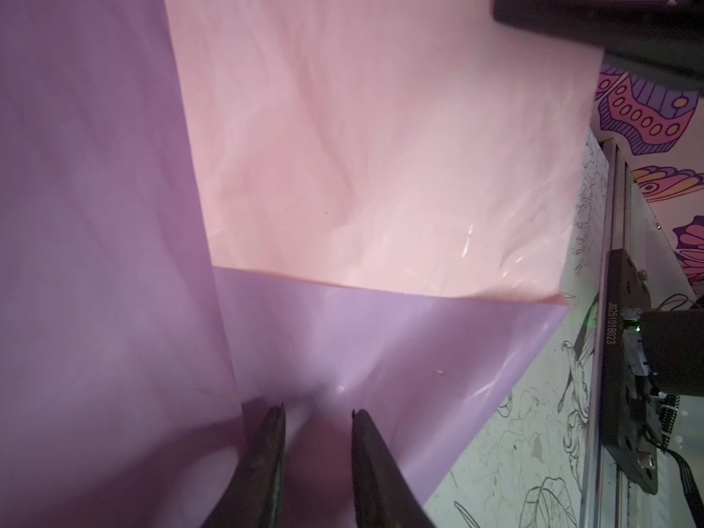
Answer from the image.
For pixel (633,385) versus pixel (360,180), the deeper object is pixel (633,385).
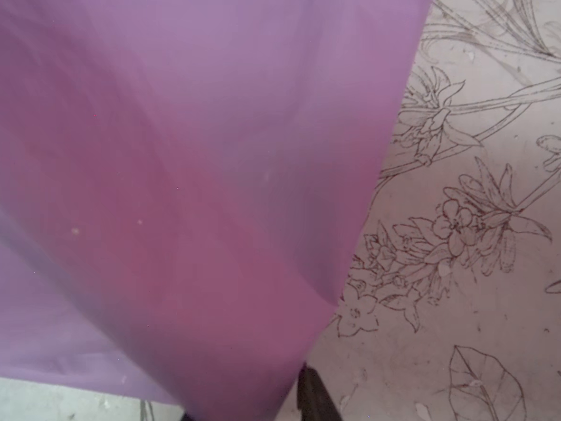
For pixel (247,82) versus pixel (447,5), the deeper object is pixel (447,5).
